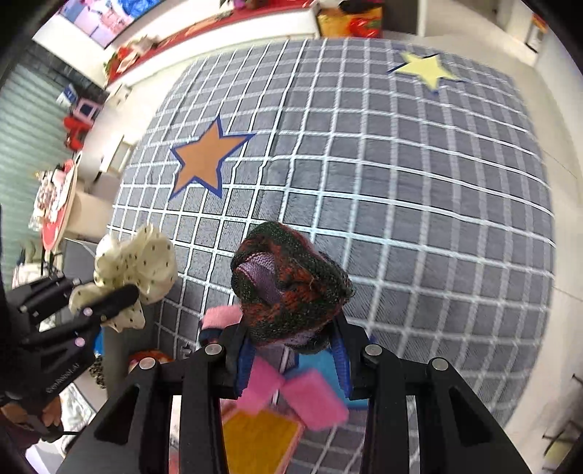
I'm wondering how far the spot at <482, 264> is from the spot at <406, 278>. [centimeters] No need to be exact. 10 centimetres
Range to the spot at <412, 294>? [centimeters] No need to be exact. 20 centimetres
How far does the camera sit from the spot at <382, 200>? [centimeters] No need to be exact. 22 centimetres
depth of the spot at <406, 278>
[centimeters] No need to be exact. 21 centimetres
